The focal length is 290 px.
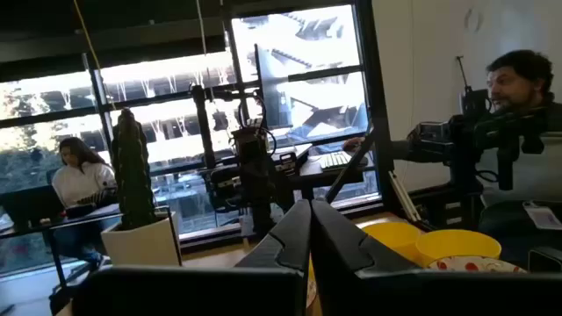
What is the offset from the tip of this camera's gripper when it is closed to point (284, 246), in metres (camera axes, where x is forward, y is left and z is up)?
(-0.043, 0.010, -0.001)

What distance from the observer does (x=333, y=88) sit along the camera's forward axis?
3.296 m

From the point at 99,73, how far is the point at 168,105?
738mm

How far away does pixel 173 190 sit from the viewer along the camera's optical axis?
3.221m

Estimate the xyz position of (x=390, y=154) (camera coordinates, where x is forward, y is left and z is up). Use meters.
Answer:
(0.783, -0.294, 0.016)

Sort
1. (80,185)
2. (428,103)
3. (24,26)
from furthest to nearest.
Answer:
(24,26) > (80,185) > (428,103)

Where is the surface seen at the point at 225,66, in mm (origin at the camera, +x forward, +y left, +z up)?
(3118, 642, 1039)

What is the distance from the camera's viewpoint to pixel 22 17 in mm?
2651

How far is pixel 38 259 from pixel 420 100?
3.600 metres

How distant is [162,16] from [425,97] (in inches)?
109.11

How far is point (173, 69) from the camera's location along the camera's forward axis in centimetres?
308.0

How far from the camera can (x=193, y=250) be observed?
736 millimetres

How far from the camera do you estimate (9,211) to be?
1832 mm

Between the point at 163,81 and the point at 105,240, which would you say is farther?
the point at 163,81

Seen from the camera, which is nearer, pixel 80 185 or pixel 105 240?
pixel 105 240

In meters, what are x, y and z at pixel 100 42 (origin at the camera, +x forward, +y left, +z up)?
(2.786, 1.815, 1.172)

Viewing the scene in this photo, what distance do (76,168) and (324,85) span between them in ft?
8.431

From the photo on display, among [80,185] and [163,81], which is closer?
[80,185]

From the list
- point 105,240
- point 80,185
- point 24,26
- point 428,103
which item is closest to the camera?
point 105,240

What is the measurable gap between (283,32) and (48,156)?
2810 millimetres

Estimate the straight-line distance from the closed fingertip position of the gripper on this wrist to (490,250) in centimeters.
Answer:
47.9

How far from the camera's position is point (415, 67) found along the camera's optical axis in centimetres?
103.2

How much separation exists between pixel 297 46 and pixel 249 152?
2795 mm

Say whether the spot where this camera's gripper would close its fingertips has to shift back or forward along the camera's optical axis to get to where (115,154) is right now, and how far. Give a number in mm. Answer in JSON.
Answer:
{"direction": "forward", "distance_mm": 433}

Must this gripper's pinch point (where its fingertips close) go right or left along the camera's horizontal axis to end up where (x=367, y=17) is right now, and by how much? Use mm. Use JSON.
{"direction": "right", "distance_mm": 207}

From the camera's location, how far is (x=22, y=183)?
2.916 m

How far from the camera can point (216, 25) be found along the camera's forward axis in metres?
2.905
